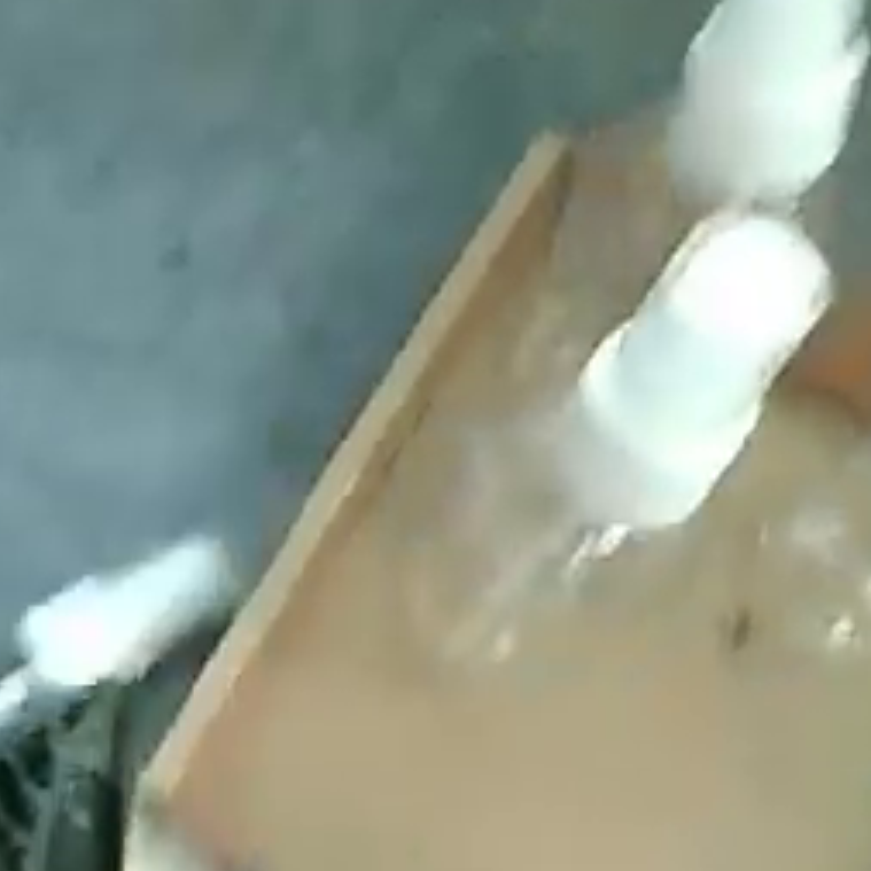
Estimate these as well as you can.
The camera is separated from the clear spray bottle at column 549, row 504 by 0.221 meters.
